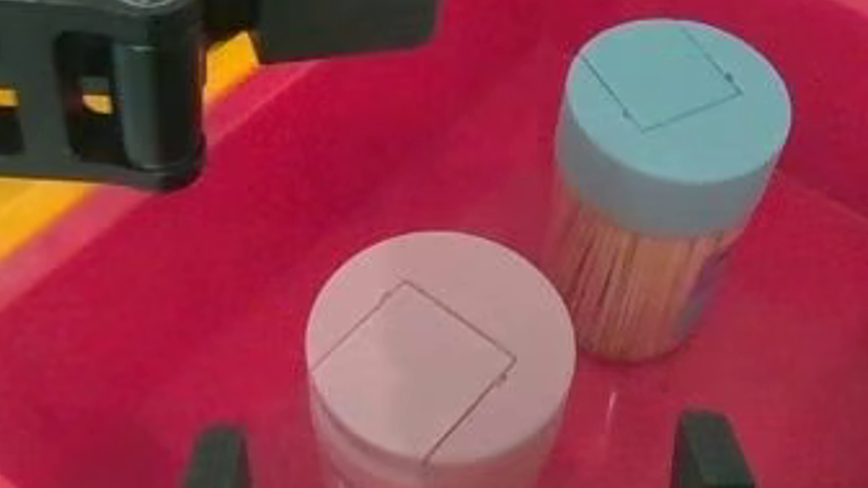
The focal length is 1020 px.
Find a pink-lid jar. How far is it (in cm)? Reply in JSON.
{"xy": [443, 380], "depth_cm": 18.2}
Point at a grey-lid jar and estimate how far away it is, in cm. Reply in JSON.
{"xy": [670, 127], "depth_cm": 21.9}
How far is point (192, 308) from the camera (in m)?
0.261
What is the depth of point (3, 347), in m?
0.211
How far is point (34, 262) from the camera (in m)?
0.212
